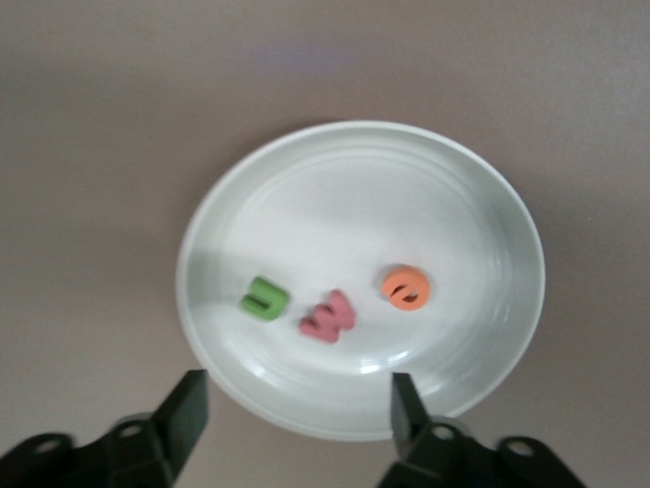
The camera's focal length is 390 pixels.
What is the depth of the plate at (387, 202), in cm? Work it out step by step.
True span ≈ 19.9 cm
Edges: (186, 337), (533, 221)
Span in pixels = √((533 − 186)² + (337 − 221)²) = 366 px
Depth = focal length × true span / span in pixels = 390 × 19.9 / 366 = 21.2 cm
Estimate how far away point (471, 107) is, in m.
0.200
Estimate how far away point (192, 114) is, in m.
0.207
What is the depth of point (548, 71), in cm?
19.2
